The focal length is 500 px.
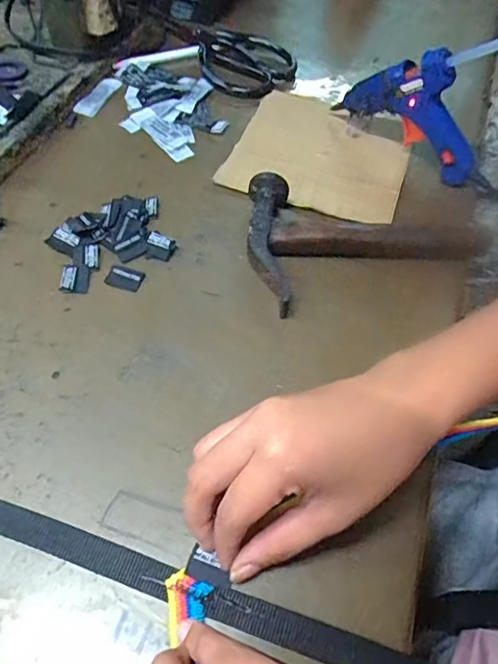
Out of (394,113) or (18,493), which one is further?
(394,113)

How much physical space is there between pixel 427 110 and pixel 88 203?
30.0 cm

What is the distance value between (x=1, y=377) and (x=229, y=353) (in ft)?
0.49

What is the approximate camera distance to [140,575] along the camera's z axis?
259mm

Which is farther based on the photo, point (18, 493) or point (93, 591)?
point (18, 493)

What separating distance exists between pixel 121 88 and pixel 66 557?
455 millimetres

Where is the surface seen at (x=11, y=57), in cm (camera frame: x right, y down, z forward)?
(-24.2, -27.9, 51.0)

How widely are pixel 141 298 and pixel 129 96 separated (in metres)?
0.27

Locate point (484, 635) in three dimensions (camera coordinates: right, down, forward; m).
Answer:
(0.152, 0.196, 0.325)

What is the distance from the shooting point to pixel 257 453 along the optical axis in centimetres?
22.4

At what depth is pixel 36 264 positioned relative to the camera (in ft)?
1.24

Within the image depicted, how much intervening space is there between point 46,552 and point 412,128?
435mm

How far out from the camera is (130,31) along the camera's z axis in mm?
565

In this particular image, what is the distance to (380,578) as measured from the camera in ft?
0.86

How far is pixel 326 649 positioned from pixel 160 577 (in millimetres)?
89

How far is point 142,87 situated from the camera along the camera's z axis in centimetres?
52.0

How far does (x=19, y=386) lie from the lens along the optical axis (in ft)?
1.04

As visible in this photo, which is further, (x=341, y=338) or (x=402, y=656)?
(x=341, y=338)

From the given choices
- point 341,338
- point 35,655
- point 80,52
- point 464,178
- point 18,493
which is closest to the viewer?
point 35,655

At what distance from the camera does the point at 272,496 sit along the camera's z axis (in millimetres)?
224

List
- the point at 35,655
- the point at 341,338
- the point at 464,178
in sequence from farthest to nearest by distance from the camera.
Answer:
the point at 464,178 > the point at 341,338 > the point at 35,655

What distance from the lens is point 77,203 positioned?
422mm

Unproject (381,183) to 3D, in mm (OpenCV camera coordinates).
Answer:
(119, -133, 453)
